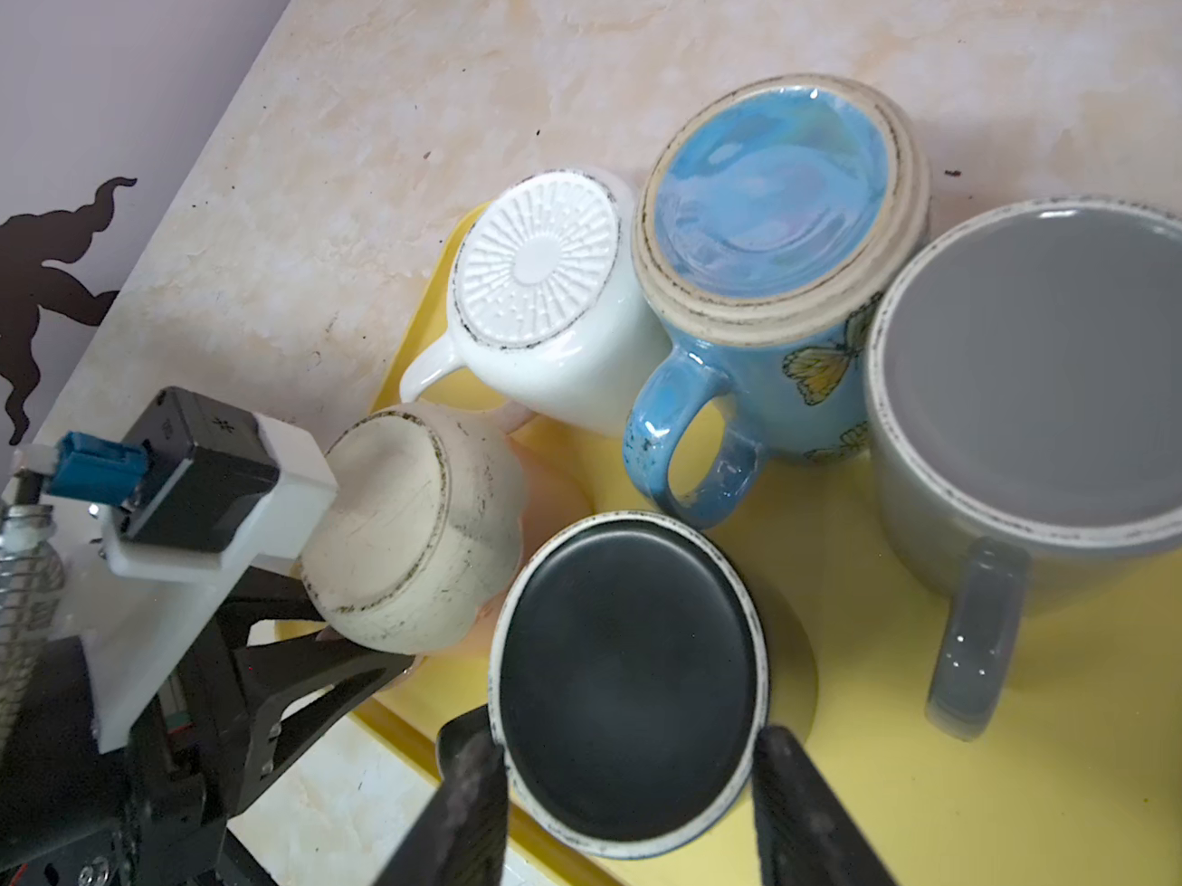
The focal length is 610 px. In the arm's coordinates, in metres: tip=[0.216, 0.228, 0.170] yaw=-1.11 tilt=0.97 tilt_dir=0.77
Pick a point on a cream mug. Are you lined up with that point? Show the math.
Cream mug: at (403, 539)
Spot straight below the gripper: (722, 748)
Offset right in the image: about -0.106 m
Offset up in the image: about 0.058 m
Image right, in the arm's axes = (cos(yaw), sin(yaw)) = (cos(-1.11), sin(-1.11)) = (0.445, -0.896)
Image up, in the arm's axes = (-sin(yaw), cos(yaw)) = (0.896, 0.445)
Move = offset right * image right + offset up * image up = -0.106 * (0.445, -0.896) + 0.058 * (0.896, 0.445) = (0.005, 0.121) m
Target = tip + move = (0.216, 0.228) + (0.005, 0.121) = (0.221, 0.349) m
Length of the move = sqrt(0.005^2 + 0.121^2) = 0.121 m
Lined up (within 0.02 m)? 0.121 >= 0.02, so no
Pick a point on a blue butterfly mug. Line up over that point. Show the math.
Blue butterfly mug: at (769, 182)
Spot straight below the gripper: (722, 748)
Offset right in the image: about 0.030 m
Offset up in the image: about 0.133 m
Image right, in the arm's axes = (cos(yaw), sin(yaw)) = (cos(-1.11), sin(-1.11)) = (0.445, -0.896)
Image up, in the arm's axes = (-sin(yaw), cos(yaw)) = (0.896, 0.445)
Move = offset right * image right + offset up * image up = 0.030 * (0.445, -0.896) + 0.133 * (0.896, 0.445) = (0.133, 0.032) m
Target = tip + move = (0.216, 0.228) + (0.133, 0.032) = (0.349, 0.260) m
Length of the move = sqrt(0.133^2 + 0.032^2) = 0.137 m
Lined up to begin with (within 0.02 m)? 0.137 >= 0.02, so no
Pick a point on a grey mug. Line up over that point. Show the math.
Grey mug: at (1079, 372)
Spot straight below the gripper: (722, 748)
Offset right in the image: about 0.086 m
Offset up in the image: about 0.066 m
Image right, in the arm's axes = (cos(yaw), sin(yaw)) = (cos(-1.11), sin(-1.11)) = (0.445, -0.896)
Image up, in the arm's axes = (-sin(yaw), cos(yaw)) = (0.896, 0.445)
Move = offset right * image right + offset up * image up = 0.086 * (0.445, -0.896) + 0.066 * (0.896, 0.445) = (0.097, -0.048) m
Target = tip + move = (0.216, 0.228) + (0.097, -0.048) = (0.313, 0.180) m
Length of the move = sqrt(0.097^2 + (-0.048)^2) = 0.108 m
Lined up to begin with (within 0.02 m)? 0.108 >= 0.02, so no
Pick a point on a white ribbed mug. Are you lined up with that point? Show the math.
White ribbed mug: at (543, 268)
Spot straight below the gripper: (722, 748)
Offset right in the image: about -0.059 m
Offset up in the image: about 0.151 m
Image right, in the arm's axes = (cos(yaw), sin(yaw)) = (cos(-1.11), sin(-1.11)) = (0.445, -0.896)
Image up, in the arm's axes = (-sin(yaw), cos(yaw)) = (0.896, 0.445)
Move = offset right * image right + offset up * image up = -0.059 * (0.445, -0.896) + 0.151 * (0.896, 0.445) = (0.109, 0.120) m
Target = tip + move = (0.216, 0.228) + (0.109, 0.120) = (0.325, 0.348) m
Length of the move = sqrt(0.109^2 + 0.120^2) = 0.162 m
Lined up (within 0.02 m)? 0.162 >= 0.02, so no
